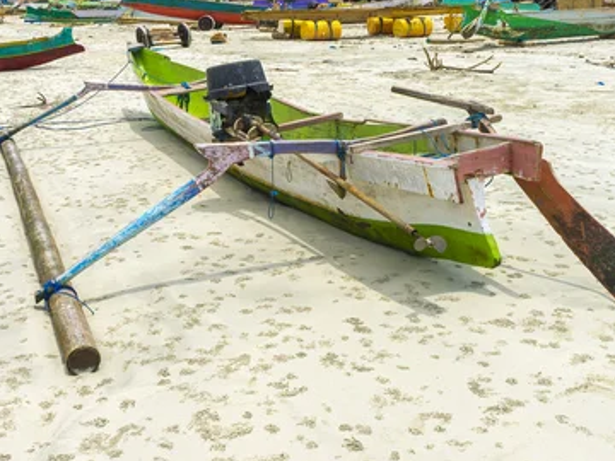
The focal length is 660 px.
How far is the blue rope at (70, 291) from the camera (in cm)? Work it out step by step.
Edge pixels: (36, 299), (94, 310)
Physical span ~ 36.0 cm
Apparent span = sqrt((94 - 36)**2 + (310 - 299)**2) = 59 px
Depth = focal length * physical span / apparent span = 660 * 36.0 / 59 = 402.7 cm
